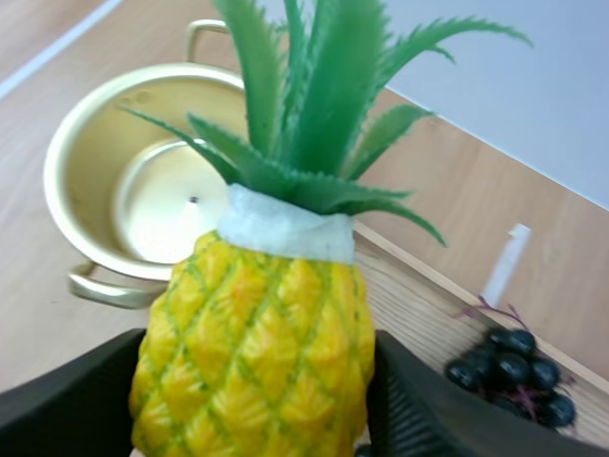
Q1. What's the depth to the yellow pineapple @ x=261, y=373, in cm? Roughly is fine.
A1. 8

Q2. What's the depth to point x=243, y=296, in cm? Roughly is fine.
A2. 9

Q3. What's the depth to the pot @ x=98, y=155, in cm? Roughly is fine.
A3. 30

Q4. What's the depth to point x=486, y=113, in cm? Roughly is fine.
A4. 36

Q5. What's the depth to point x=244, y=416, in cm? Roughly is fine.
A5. 8

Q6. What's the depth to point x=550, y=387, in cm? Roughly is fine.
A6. 25

